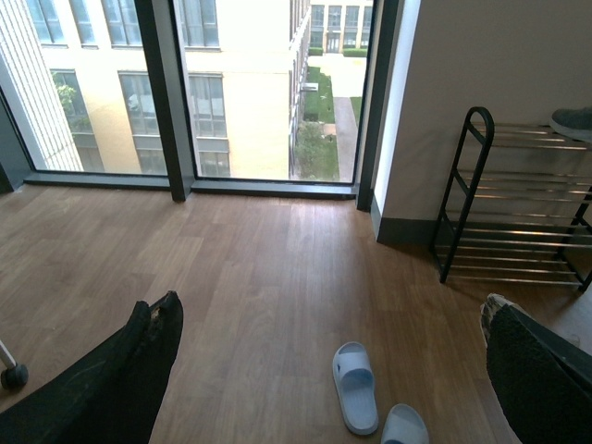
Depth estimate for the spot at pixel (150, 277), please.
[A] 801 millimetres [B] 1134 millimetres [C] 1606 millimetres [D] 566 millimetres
[B]
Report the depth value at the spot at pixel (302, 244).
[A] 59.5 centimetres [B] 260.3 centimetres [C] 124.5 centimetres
[C]
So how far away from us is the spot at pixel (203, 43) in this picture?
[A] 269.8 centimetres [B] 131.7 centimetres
[B]
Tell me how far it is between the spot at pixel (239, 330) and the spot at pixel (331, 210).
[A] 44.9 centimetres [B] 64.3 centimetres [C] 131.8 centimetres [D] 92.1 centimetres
[B]
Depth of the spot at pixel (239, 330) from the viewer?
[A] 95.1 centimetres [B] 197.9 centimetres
[A]
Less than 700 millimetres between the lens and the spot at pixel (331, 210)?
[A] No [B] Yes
[A]
